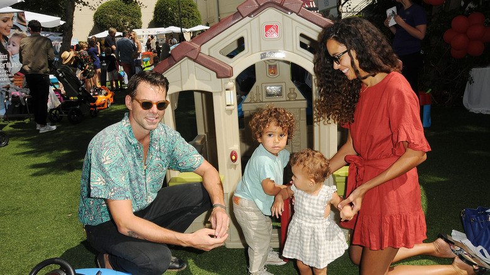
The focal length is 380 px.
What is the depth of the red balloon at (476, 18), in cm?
723.0
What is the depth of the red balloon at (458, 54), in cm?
775.8
